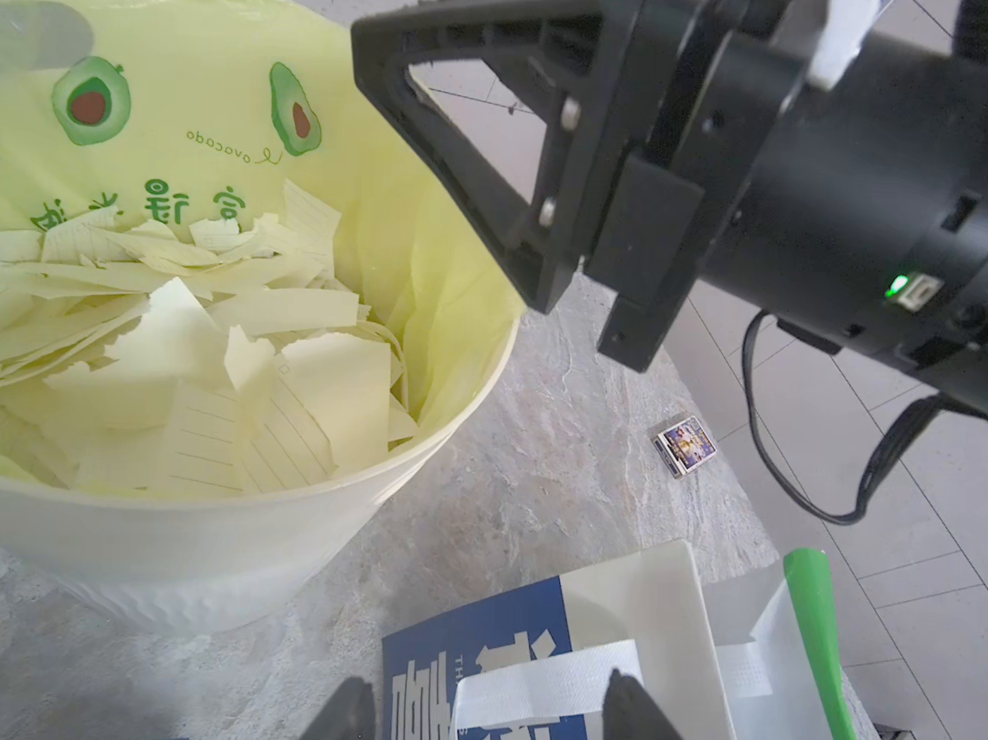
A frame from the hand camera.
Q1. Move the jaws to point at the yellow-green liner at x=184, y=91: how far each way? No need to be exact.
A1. 0.17 metres to the left and 0.11 metres up should do it.

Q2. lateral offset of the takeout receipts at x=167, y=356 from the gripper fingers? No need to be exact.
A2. It's 0.15 metres to the left.

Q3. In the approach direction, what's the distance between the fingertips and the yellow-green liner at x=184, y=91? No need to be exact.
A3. 0.25 metres forward.

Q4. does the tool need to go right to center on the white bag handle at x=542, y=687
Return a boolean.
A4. True

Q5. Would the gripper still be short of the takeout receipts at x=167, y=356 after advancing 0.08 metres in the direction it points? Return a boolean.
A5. True

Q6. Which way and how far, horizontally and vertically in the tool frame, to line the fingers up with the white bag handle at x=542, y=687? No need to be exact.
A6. The sideways and vertical offset from the gripper's axis to the white bag handle at x=542, y=687 is 0.03 metres to the right and 0.16 metres down.

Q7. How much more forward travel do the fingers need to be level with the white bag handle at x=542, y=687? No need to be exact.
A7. The white bag handle at x=542, y=687 is 0.11 metres ahead.

